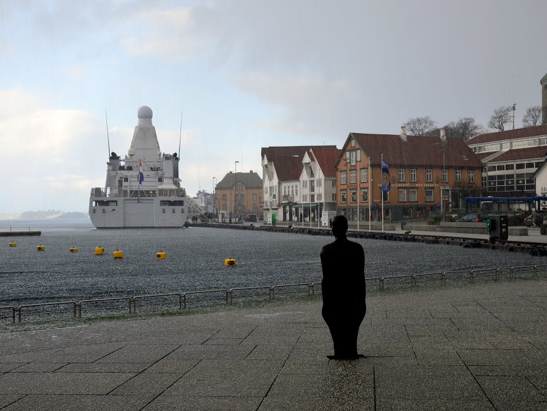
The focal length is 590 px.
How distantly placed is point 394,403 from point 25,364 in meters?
5.02

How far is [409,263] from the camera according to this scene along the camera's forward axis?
32.6 m

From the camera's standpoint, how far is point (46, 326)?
41.4 ft

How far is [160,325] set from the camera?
36.5ft

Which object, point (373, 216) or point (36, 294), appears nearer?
point (36, 294)

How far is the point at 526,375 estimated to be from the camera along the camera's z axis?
6.87 meters

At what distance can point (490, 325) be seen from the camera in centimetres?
1005

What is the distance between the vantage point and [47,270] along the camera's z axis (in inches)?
1330

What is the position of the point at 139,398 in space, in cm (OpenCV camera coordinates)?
(-142, 206, 626)

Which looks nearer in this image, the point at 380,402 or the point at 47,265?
the point at 380,402

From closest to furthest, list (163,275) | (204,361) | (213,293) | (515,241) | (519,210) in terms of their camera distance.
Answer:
(204,361), (213,293), (163,275), (515,241), (519,210)

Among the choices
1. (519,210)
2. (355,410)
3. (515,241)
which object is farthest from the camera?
(519,210)

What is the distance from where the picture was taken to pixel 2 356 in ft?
28.2

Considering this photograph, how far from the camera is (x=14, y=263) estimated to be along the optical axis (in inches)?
1533

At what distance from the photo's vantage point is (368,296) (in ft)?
51.9

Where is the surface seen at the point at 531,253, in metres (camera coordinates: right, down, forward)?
(14.58, 2.71, 33.04)

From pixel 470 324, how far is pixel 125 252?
1607 inches

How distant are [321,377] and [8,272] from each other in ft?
98.4

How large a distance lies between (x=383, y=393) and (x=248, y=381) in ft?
5.13

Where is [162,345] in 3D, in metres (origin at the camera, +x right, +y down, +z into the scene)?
(-1.71, 2.15, 9.03)

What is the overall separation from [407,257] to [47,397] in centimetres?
3253

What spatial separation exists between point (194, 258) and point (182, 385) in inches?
1374

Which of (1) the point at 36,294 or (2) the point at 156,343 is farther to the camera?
(1) the point at 36,294
